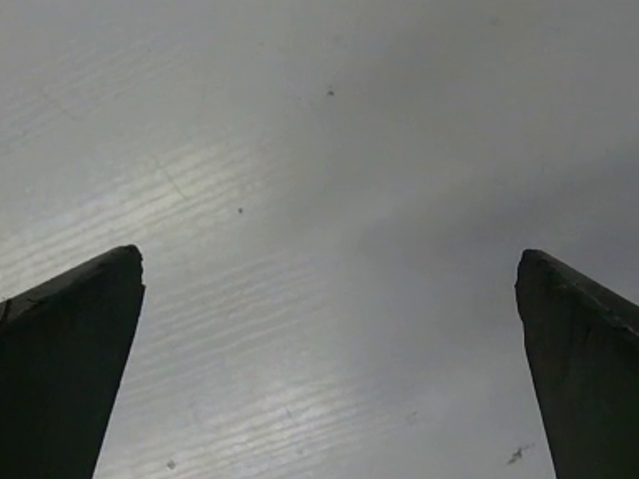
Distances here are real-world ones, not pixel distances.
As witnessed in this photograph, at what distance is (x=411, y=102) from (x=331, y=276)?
0.245 ft

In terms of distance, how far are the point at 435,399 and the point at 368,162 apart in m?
0.10

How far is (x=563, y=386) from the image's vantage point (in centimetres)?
11.7

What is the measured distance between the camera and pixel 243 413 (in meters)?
0.27

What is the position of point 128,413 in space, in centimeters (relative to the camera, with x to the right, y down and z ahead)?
(-7.7, 7.0, 27.3)

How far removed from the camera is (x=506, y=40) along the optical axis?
0.24 meters

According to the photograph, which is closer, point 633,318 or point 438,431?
point 633,318

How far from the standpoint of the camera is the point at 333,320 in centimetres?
25.9

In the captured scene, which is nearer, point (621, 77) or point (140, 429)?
point (621, 77)

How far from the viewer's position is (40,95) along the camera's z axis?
0.27 meters

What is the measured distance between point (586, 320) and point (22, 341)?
87 millimetres

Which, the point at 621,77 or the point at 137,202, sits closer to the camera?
the point at 621,77

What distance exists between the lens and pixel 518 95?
0.24 metres

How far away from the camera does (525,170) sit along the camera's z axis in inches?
9.59

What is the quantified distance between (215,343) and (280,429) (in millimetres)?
43

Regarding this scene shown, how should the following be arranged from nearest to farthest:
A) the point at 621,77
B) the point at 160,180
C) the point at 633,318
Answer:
1. the point at 633,318
2. the point at 621,77
3. the point at 160,180

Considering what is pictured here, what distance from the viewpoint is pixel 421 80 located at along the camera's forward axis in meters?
0.25

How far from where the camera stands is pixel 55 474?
4.43 inches

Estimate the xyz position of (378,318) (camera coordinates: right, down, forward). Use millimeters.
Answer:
(23, 30, 256)

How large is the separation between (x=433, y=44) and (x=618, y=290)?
0.12 m

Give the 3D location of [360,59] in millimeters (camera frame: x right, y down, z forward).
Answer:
(16, -71, 250)

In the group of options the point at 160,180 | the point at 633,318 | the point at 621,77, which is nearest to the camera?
the point at 633,318
